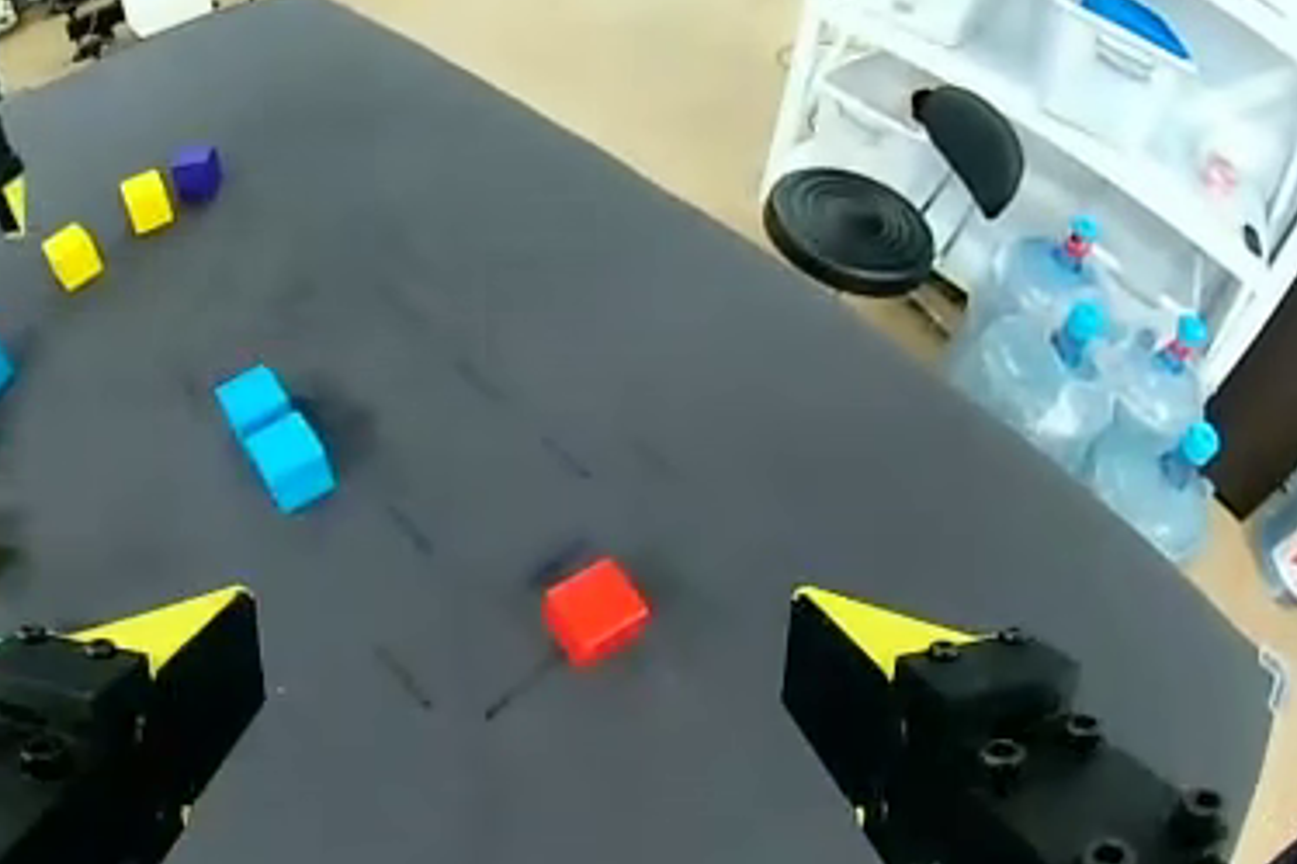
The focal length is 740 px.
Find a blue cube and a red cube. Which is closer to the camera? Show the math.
Blue cube: pixel (286, 452), depth ≈ 32.2 cm
Red cube: pixel (591, 612), depth ≈ 27.6 cm
Depths: 27.6 < 32.2
Closer to the camera: red cube
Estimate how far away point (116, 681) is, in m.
0.06
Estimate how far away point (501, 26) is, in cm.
243.1
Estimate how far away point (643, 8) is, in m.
2.61
